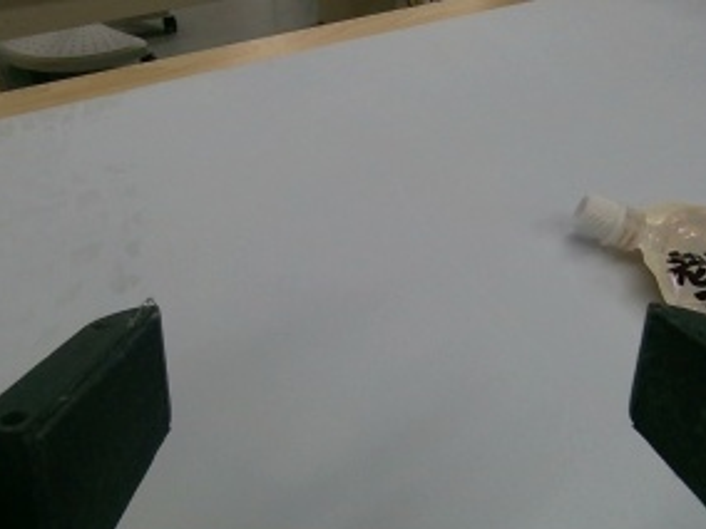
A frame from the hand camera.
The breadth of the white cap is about 21 mm.
